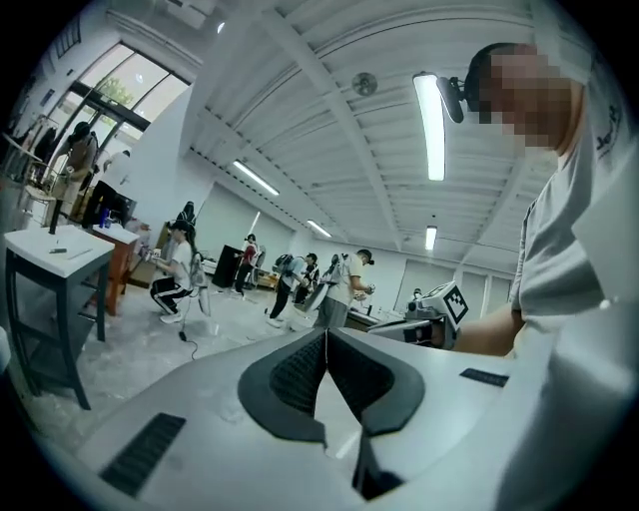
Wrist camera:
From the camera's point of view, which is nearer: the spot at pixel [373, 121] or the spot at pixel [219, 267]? spot at pixel [373, 121]
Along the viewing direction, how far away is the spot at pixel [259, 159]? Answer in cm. 256
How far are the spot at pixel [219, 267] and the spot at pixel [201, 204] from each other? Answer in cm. 181
